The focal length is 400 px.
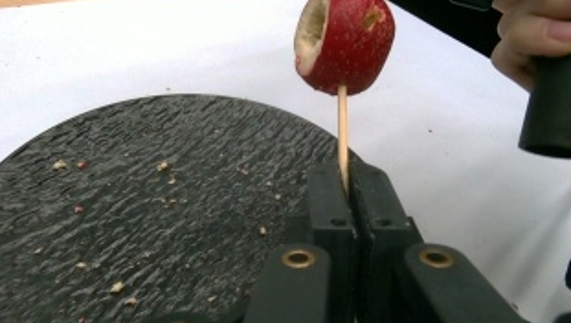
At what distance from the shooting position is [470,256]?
0.234 meters

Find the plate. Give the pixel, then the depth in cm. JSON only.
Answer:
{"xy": [100, 228], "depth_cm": 19.6}

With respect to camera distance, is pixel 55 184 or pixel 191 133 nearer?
pixel 55 184

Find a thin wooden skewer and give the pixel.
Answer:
(340, 131)

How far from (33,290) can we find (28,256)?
0.058 feet

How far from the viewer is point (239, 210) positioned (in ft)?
0.723

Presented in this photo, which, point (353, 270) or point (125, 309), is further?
point (125, 309)

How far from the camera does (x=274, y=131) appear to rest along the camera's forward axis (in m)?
0.261

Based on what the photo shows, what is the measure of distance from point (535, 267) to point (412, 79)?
207 mm

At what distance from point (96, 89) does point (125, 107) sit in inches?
2.32

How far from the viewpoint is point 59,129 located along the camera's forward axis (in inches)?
8.85

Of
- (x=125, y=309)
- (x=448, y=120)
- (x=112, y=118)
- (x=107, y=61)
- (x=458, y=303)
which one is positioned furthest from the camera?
(x=448, y=120)

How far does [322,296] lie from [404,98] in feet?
1.050

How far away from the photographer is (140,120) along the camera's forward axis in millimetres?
247

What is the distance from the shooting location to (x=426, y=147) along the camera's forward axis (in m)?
0.307

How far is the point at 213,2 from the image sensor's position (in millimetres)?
428

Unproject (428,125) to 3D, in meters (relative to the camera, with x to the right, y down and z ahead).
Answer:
(0.120, -0.030, 0.328)

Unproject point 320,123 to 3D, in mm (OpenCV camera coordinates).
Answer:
(27, -29, 306)

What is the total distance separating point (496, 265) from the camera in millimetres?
232
